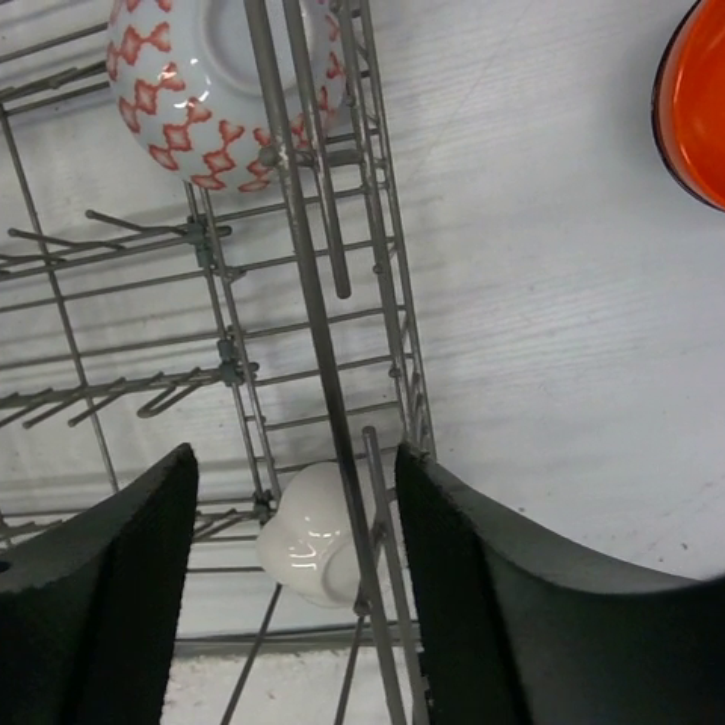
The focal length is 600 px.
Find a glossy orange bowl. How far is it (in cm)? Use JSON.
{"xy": [716, 76], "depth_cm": 26.8}
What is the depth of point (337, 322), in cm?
38.7
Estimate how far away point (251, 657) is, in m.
0.471
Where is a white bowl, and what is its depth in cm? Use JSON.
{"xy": [307, 550], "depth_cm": 33.2}
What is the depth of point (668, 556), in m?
0.395
